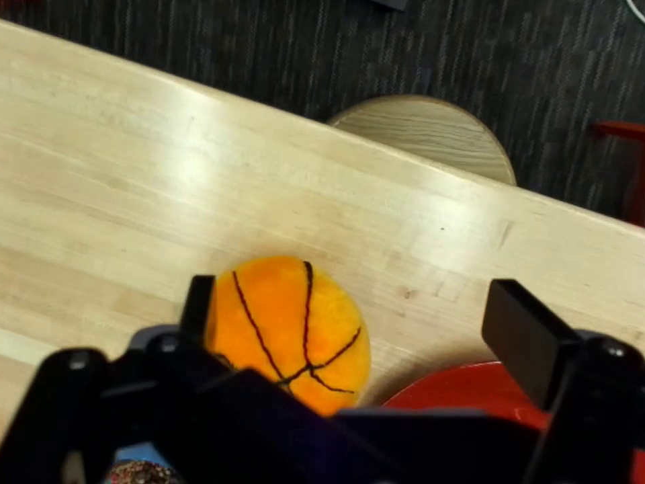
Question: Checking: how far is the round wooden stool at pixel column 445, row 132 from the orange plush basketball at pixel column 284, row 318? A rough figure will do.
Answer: 502 millimeters

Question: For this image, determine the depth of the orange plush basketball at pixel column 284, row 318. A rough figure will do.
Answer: 330 millimeters

